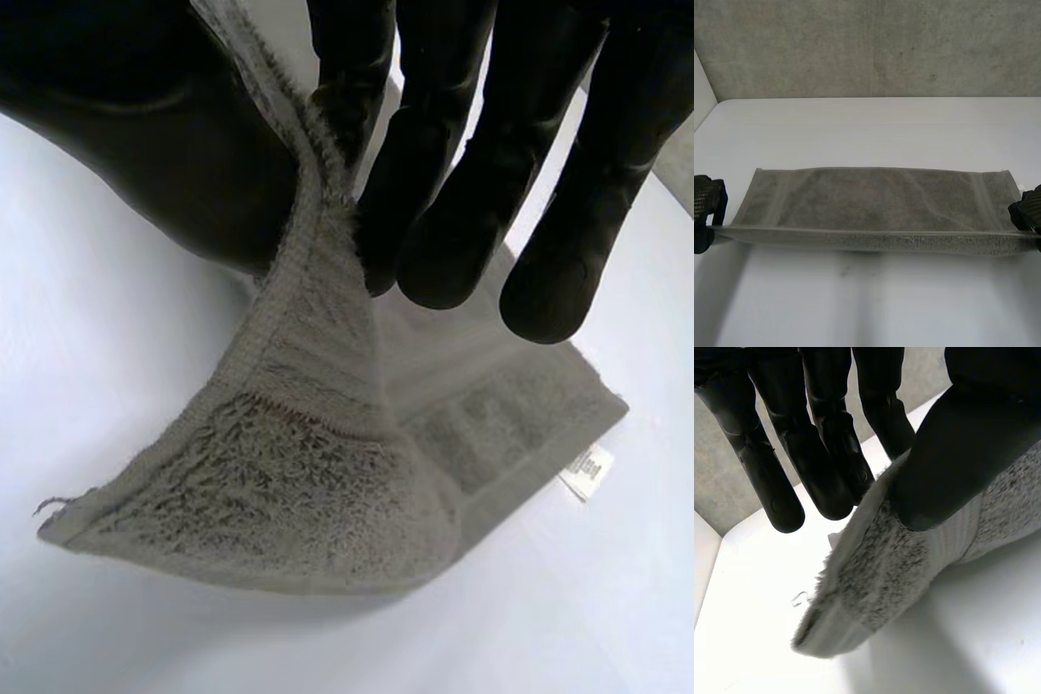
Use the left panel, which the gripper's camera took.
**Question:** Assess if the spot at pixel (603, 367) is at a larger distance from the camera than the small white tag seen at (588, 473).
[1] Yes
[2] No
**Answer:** 1

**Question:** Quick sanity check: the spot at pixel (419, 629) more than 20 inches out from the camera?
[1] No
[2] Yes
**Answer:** 1

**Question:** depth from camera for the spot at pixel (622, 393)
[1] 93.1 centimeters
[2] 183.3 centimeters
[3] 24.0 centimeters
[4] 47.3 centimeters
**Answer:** 4

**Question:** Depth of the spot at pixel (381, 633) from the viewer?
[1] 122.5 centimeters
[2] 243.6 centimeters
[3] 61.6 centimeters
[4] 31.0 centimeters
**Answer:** 4

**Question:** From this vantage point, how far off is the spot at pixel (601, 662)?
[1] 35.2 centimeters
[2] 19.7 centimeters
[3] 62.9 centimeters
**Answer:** 1

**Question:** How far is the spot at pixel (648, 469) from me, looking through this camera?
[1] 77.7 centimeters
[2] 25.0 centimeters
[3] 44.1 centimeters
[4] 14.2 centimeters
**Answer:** 3

